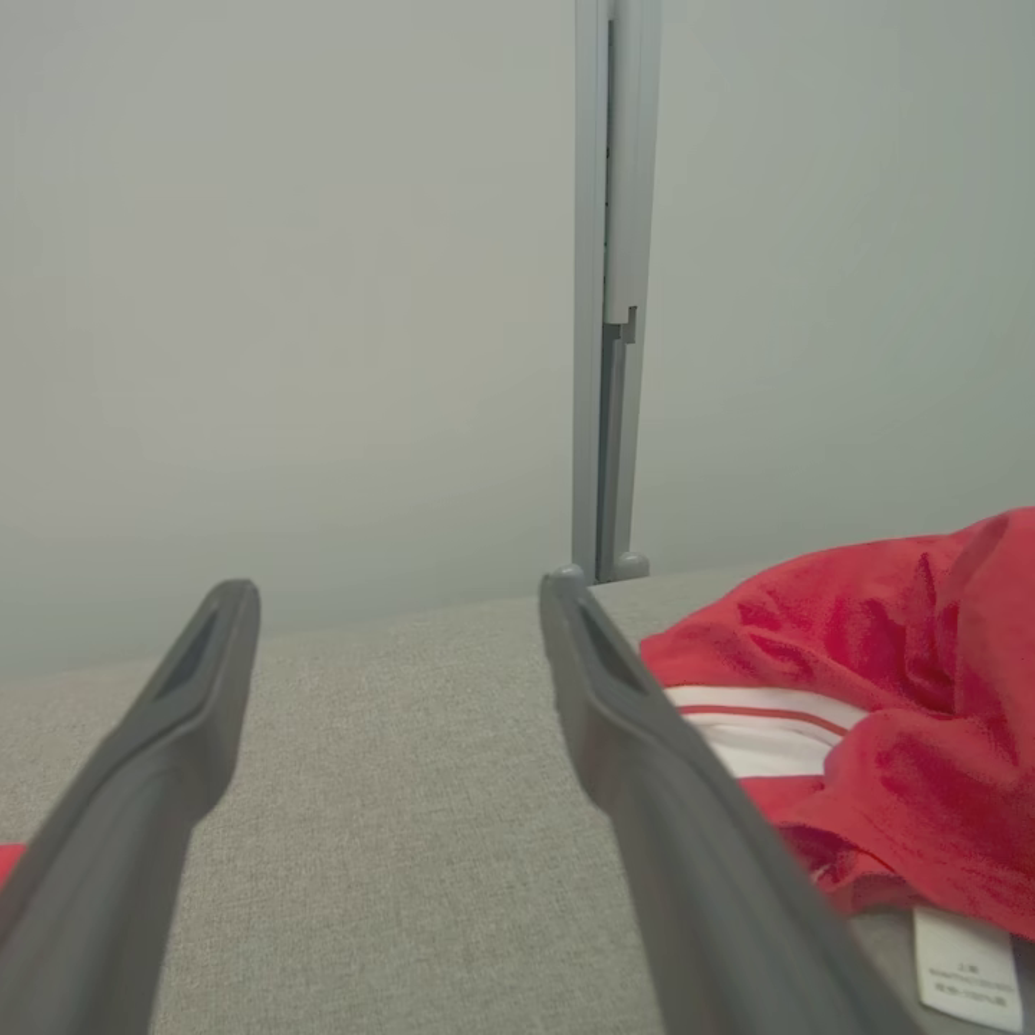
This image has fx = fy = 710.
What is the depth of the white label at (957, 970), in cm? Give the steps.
Actual size ≈ 2.9 cm
Edges: (916, 970), (1015, 970)
Apparent size = 1015 - 916 = 99 px
Distance = focal length * actual size / apparent size = 710 * 2.9 / 99 = 20.8 cm
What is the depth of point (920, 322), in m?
0.717
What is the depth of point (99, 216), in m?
0.538
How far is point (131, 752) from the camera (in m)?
0.073
